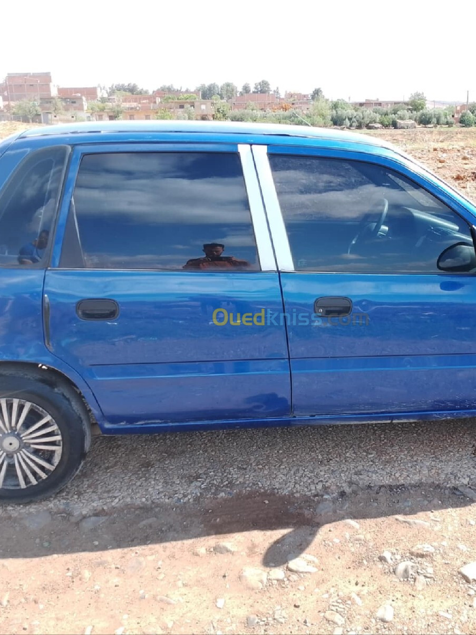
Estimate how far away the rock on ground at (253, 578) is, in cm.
304.5
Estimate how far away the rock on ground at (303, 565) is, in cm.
311.1
